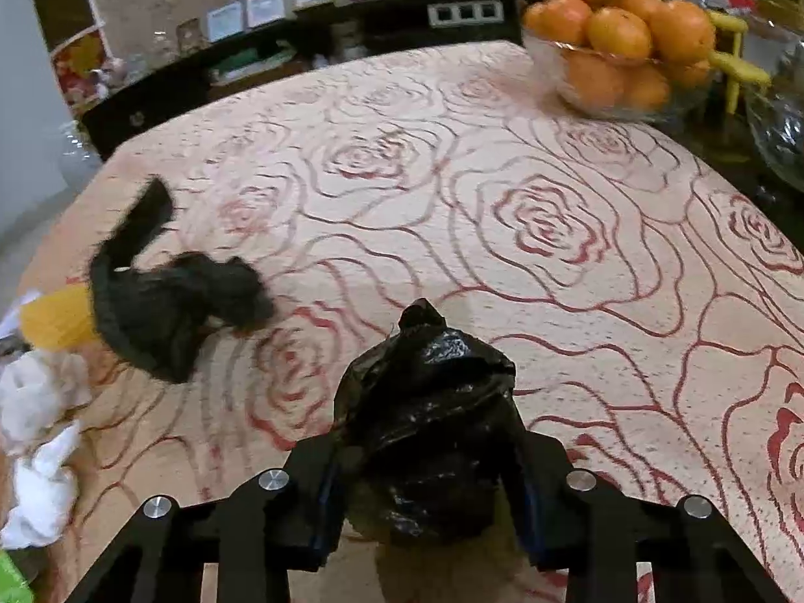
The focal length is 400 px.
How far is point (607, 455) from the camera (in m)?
0.119
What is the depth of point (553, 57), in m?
0.265
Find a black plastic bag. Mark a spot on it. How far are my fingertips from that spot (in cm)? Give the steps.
Where the fingertips would meet: at (431, 420), depth ≈ 12.9 cm
Black plastic bag: at (426, 404), depth ≈ 8.4 cm
Forward = object depth - fingertip depth = 8.4 - 12.9 = -4.5 cm
Right of the fingertips ≈ -0.2 cm
Down from the fingertips ≈ -1.6 cm
Straight-line distance = √(forward² + right² + down²) = √((-4.5)² + (-0.2)² + (-1.6)²) = 4.8 cm
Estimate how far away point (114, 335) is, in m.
0.125
